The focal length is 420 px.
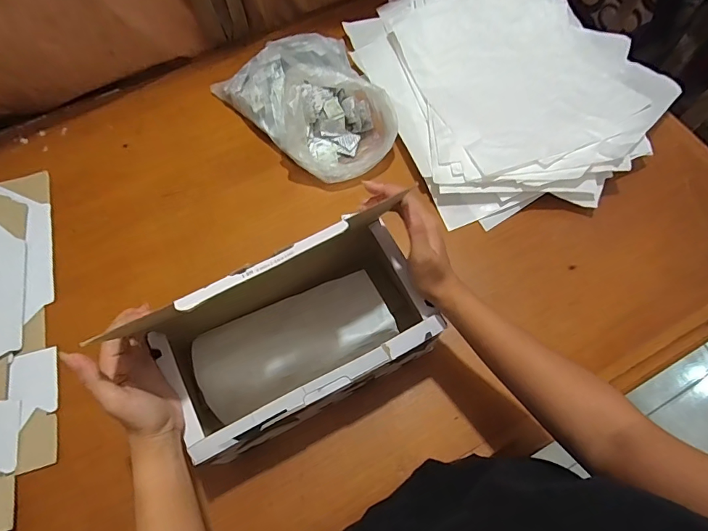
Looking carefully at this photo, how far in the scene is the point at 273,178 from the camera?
2.085 ft

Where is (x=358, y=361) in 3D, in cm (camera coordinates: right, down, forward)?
(0.5, 9.6, 41.0)

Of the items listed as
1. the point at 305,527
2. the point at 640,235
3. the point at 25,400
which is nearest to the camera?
the point at 305,527

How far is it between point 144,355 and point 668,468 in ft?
1.458

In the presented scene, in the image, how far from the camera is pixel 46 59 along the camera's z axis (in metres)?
0.593

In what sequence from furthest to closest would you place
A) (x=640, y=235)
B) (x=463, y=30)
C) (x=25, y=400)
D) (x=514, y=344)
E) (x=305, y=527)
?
(x=463, y=30)
(x=640, y=235)
(x=25, y=400)
(x=305, y=527)
(x=514, y=344)

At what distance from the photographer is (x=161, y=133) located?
2.168 ft

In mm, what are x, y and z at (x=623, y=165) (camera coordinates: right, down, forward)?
(355, -130, 560)

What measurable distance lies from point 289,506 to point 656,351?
1.543 ft

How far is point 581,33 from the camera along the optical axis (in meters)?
0.699

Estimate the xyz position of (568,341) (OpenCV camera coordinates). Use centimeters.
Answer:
(26.3, 9.5, 51.0)

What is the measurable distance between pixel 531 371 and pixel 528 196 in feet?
0.963

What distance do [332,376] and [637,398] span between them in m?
1.199

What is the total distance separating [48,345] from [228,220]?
0.915 ft

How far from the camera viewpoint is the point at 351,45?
2.348ft

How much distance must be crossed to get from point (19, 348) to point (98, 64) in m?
0.417

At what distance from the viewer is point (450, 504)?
1.204ft

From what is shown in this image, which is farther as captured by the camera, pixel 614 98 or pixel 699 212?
pixel 614 98

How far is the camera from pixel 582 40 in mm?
687

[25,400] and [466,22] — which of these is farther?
[466,22]

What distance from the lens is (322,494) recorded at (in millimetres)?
452

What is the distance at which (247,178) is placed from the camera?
63.9cm

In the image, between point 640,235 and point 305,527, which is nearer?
point 305,527
